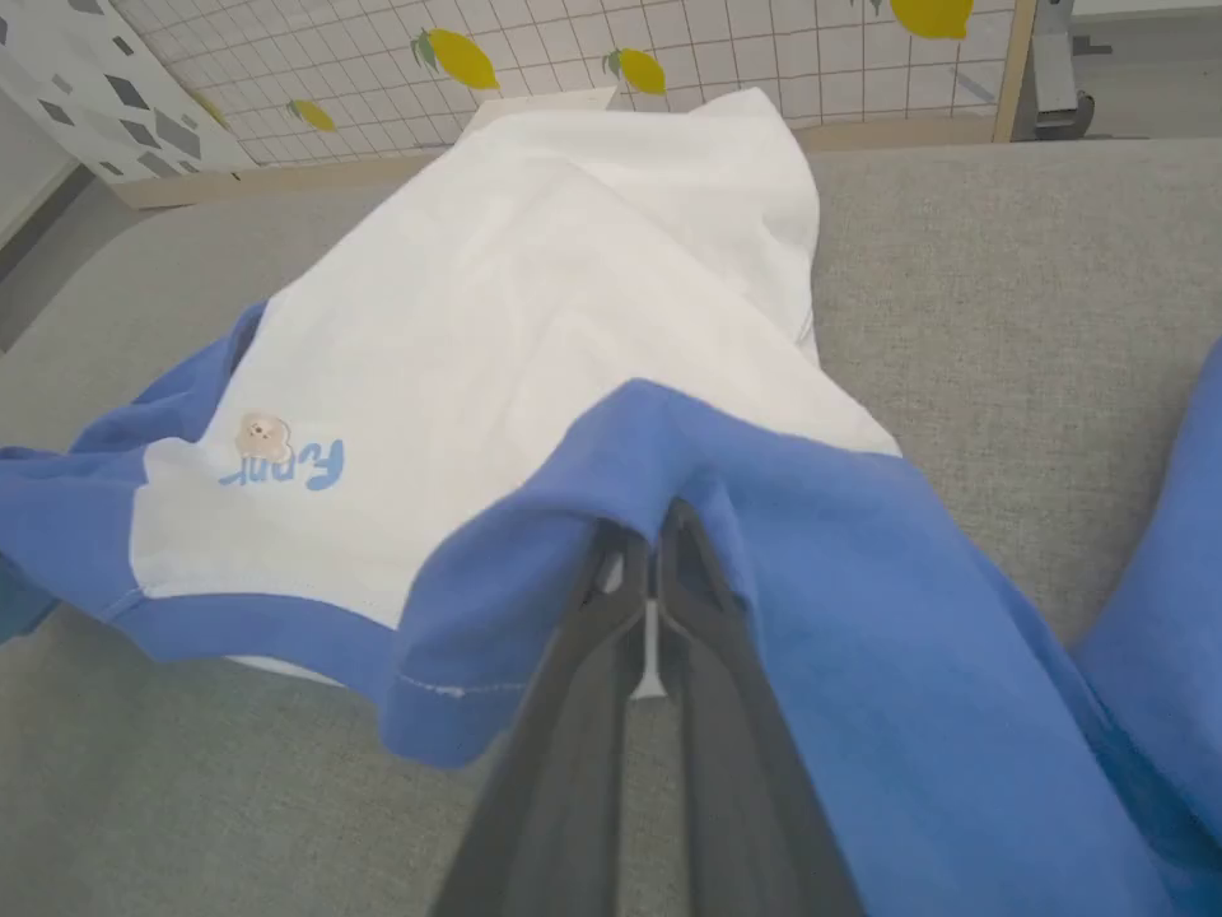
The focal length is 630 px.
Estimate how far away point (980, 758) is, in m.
0.132
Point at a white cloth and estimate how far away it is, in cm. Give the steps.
Location: (579, 263)
Edge pixels: (148, 476), (812, 247)
Span in pixels = sqrt((812 - 148)^2 + (476 - 247)^2) = 702 px
True span: about 29.6 cm
Distance = focal length * true span / span in pixels = 630 * 29.6 / 702 = 26.6 cm
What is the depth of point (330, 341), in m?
0.285
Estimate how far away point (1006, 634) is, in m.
0.144
